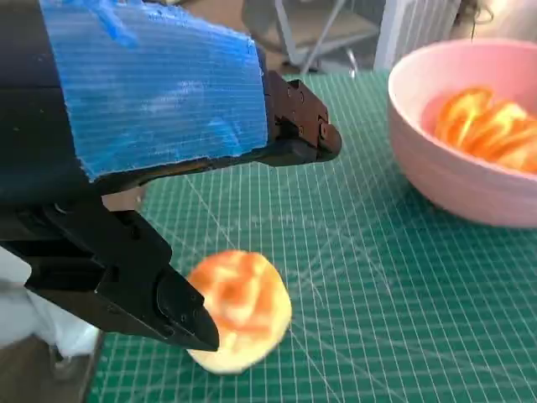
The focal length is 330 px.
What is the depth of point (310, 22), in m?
1.236
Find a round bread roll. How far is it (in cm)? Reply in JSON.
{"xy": [243, 290], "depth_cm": 19.9}
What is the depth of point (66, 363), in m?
0.227
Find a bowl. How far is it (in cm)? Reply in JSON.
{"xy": [483, 192], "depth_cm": 20.7}
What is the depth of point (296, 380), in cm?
21.2
